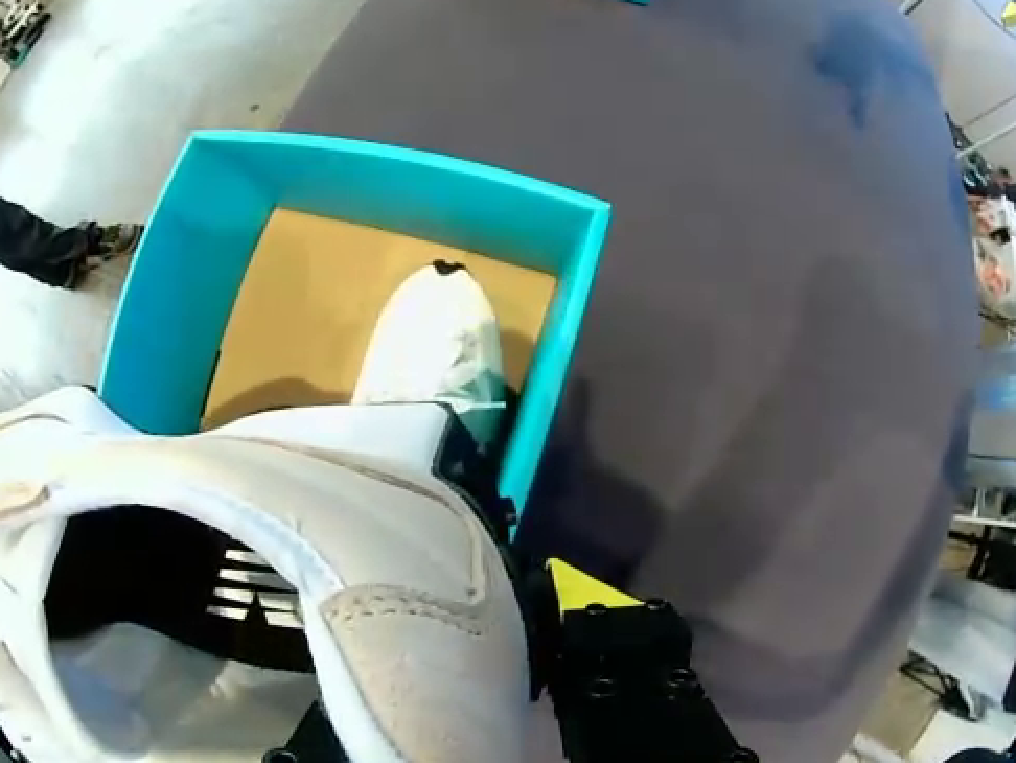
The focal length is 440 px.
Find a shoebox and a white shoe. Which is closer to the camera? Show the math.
Shoebox: at (281, 241), depth ~ 34.5 cm
White shoe: at (435, 350), depth ~ 27.0 cm
Compare the depths: 27.0 < 34.5
Closer to the camera: white shoe
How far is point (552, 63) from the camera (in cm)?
37.1
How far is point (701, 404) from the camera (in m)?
0.364
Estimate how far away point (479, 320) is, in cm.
29.4
